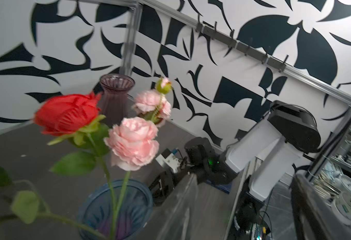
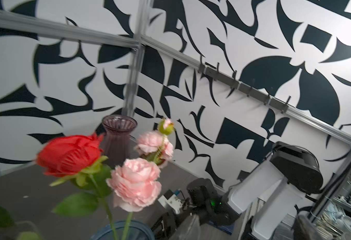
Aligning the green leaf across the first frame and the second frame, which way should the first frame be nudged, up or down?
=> down
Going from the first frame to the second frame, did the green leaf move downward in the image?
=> yes
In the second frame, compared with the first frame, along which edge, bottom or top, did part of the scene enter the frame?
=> top
